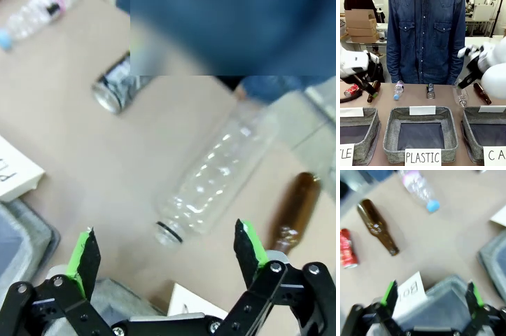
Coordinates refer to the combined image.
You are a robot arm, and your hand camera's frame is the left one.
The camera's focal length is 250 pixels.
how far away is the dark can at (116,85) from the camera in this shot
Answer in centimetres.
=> Approx. 31.9 cm
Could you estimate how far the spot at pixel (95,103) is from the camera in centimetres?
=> Approx. 35.4 cm
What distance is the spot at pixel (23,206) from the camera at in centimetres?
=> Approx. 27.2 cm
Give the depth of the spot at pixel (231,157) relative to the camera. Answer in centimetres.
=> Approx. 38.8 cm
